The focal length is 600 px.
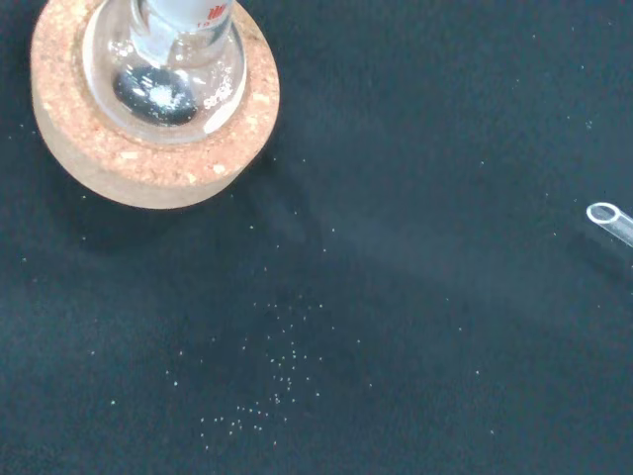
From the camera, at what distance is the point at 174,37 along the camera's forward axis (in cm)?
16.1

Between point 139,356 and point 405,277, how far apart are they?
11.0 centimetres

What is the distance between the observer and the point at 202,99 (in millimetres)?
192

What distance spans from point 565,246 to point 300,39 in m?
0.158

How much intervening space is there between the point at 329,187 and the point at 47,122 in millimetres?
107

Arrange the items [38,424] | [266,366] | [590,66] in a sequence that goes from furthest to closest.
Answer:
[590,66]
[266,366]
[38,424]

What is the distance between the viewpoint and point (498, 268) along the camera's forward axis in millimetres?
272

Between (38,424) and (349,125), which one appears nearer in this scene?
(38,424)

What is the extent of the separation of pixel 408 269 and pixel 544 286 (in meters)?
0.073

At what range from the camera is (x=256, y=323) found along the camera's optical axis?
221mm

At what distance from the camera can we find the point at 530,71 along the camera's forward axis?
0.307 meters

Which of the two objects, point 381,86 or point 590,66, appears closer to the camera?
point 381,86

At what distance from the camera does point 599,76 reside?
0.329 meters

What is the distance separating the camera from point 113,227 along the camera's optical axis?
20.7 cm

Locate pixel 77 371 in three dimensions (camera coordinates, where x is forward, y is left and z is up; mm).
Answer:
(194, 77, -42)

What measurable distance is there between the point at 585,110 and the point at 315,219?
6.73 inches

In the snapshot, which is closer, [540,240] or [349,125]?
[349,125]

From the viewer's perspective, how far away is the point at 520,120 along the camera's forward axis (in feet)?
0.975

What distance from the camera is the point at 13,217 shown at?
19.5 cm

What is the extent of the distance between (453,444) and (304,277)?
0.299 ft

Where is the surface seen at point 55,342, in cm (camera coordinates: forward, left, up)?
(19.3, 8.3, -3.3)

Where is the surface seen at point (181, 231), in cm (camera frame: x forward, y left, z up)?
(21.7, 4.9, 0.3)

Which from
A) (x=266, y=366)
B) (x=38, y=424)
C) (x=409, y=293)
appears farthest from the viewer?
(x=409, y=293)
